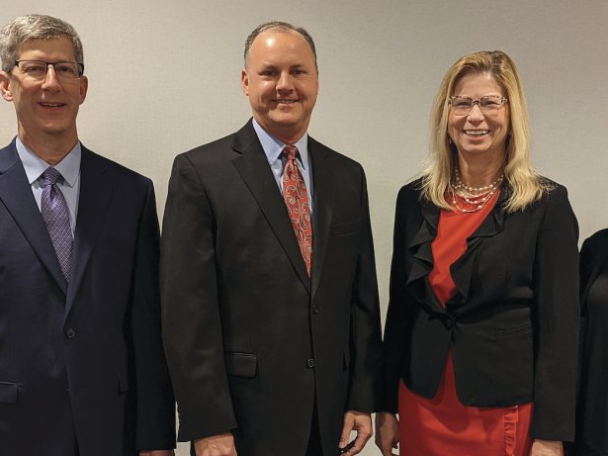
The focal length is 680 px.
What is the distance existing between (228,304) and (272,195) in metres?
0.32

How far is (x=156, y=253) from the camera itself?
2.01 metres

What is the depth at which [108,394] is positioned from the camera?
1.89m

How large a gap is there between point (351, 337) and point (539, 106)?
125 centimetres

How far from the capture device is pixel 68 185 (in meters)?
1.93

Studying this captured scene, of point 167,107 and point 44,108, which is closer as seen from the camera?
point 44,108

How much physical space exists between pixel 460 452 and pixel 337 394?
398 millimetres

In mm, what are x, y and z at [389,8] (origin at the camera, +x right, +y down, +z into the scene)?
(321, -830, 2571)

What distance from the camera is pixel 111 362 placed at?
1897 mm

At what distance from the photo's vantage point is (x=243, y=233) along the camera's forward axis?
6.02ft

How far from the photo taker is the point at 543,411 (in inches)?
73.9

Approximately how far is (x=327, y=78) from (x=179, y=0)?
603 mm

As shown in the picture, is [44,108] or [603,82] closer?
[44,108]

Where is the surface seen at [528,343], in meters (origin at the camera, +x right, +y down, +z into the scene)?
(0.64, 0.33, 1.91)

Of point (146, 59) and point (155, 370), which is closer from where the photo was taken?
point (155, 370)

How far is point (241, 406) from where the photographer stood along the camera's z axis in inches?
73.1

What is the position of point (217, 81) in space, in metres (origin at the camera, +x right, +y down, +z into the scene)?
(-0.32, -0.54, 2.54)

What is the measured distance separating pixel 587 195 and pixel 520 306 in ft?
3.11

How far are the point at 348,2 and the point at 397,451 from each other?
68.0 inches

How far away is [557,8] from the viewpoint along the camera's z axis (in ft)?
8.47

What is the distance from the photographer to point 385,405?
2.13 meters
